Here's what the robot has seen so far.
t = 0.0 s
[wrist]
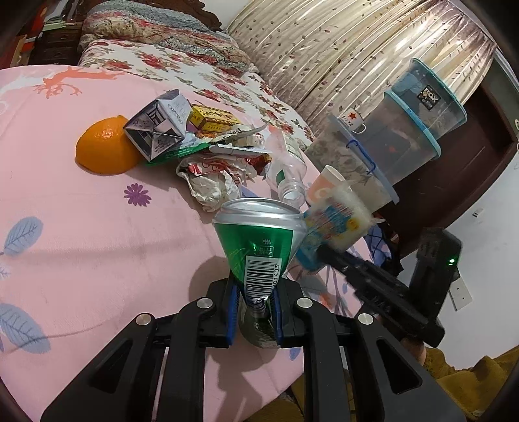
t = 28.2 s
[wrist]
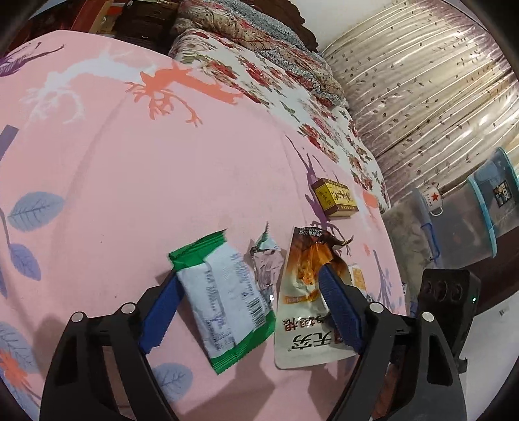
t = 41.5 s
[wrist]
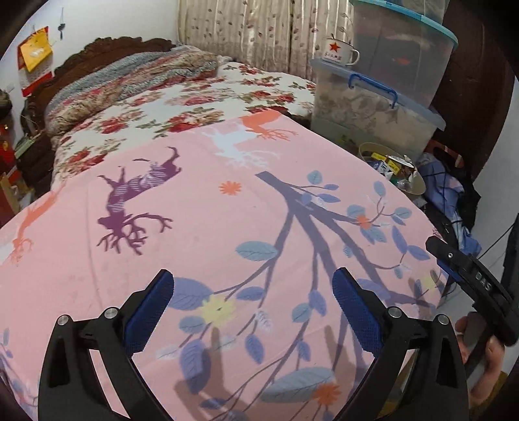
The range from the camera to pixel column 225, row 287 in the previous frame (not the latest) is 11.4 centimeters.
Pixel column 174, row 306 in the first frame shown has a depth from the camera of 13.0 centimeters.
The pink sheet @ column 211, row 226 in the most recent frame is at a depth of 24.2 centimeters.
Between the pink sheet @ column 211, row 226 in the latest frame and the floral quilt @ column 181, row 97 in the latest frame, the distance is 93.0 centimeters.
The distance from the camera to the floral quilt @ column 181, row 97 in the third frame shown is 84.1 centimeters.
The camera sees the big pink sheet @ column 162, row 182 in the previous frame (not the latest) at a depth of 14.2 centimeters.
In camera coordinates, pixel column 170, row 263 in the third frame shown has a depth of 20.3 centimeters.
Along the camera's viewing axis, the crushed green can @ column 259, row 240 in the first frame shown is 8.3 centimeters out.
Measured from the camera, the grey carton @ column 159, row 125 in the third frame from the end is 14.7 centimeters away.
